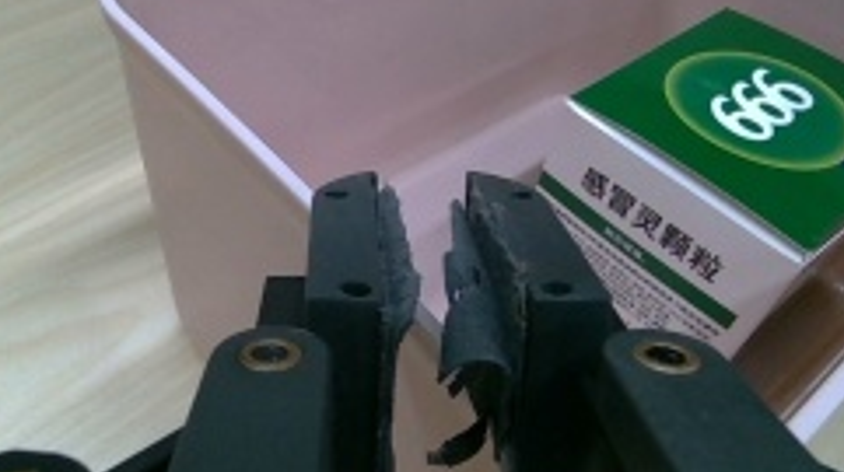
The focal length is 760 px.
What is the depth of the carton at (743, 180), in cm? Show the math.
Real size: about 7.6 cm
Edge pixels: (625, 66), (819, 253)
Size in pixels = sqrt((819 - 625)^2 + (253 - 66)^2) = 269 px
Depth = focal length * real size / size in pixels = 760 * 7.6 / 269 = 21.5 cm
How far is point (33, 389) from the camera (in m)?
0.231
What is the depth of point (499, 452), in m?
0.085
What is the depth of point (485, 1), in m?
0.260
